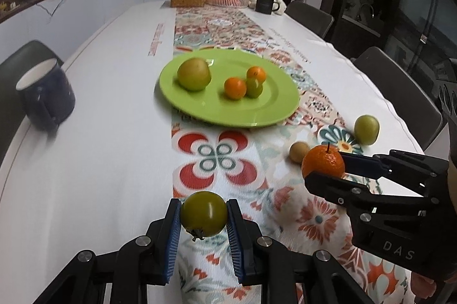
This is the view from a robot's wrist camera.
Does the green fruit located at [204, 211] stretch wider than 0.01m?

Yep.

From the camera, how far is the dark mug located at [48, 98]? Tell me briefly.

Approximately 0.202m.

